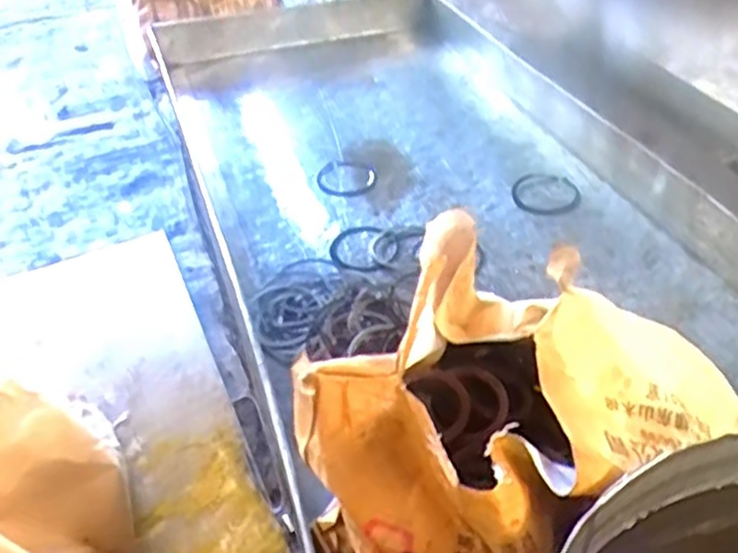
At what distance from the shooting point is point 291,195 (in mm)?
1252

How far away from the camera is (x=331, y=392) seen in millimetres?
617

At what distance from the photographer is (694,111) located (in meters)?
1.356

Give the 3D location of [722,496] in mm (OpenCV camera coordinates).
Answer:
(324, 201, 654)

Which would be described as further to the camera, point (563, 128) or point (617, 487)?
point (563, 128)

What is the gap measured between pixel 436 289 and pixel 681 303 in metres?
0.469

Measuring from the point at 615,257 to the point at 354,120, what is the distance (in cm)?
60.9

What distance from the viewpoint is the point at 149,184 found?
4.972ft

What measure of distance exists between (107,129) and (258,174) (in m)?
0.635

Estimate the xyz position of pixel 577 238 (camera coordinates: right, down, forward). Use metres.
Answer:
(0.334, -0.061, 1.147)

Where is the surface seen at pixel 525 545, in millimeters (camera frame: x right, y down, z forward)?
(124, 213, 565)

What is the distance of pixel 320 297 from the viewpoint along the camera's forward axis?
1065 mm

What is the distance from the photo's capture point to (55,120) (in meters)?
1.906

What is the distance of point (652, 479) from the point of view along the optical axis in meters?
0.589

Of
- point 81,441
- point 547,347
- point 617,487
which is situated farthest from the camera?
point 81,441

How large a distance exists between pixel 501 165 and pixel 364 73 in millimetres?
420

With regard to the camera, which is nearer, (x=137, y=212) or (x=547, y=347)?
(x=547, y=347)

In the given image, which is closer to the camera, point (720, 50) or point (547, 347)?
point (547, 347)

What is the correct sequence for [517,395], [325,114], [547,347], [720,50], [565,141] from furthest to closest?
[720,50], [325,114], [565,141], [517,395], [547,347]

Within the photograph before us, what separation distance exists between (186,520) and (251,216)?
1.654 feet

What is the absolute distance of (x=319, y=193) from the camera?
4.170ft

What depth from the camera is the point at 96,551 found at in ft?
2.894

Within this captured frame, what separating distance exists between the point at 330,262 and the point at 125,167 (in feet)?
2.298
